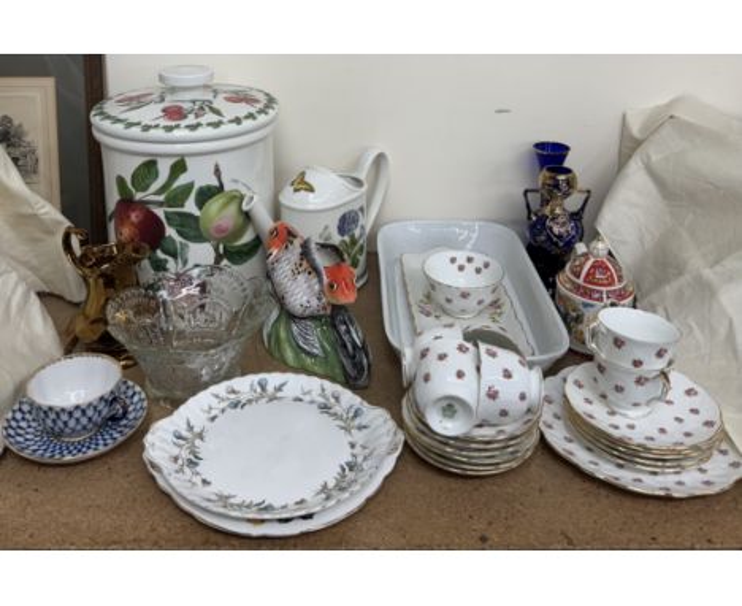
Q: Order the floral cake plate seen at (271,446) and the white rectangular baking dish by distance to the camera: which is closest?
A: The floral cake plate
Q: From end to end, how long is the floral cake plate seen at (271,446)?
A: Around 0.26 m
Q: Does the ceramic bird figurine seen at (311,303) have a width larger than 0.28 m? (Y/N)
A: N
Q: Distance of the white rectangular baking dish seen at (479,241) relative to the ceramic jar lid seen at (186,110)?
A: Around 0.45 m
